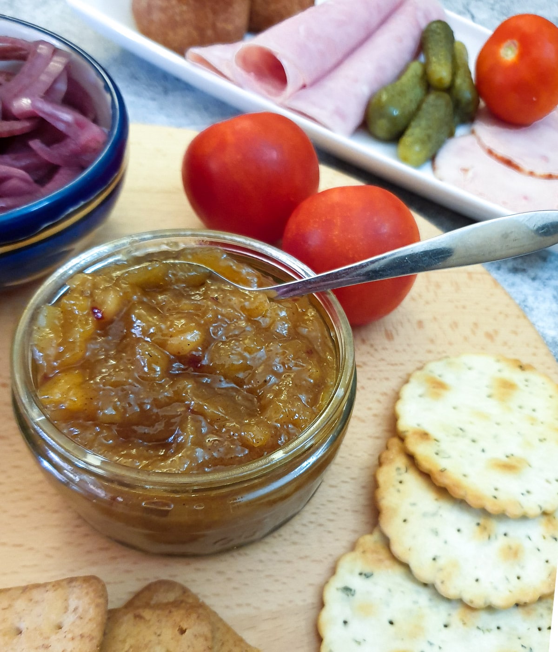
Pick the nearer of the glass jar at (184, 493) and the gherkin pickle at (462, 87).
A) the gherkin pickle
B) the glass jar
B) the glass jar

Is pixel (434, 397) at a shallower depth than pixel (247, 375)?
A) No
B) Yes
A) No

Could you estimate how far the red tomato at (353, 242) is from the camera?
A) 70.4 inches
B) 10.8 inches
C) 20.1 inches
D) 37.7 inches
B) 10.8 inches

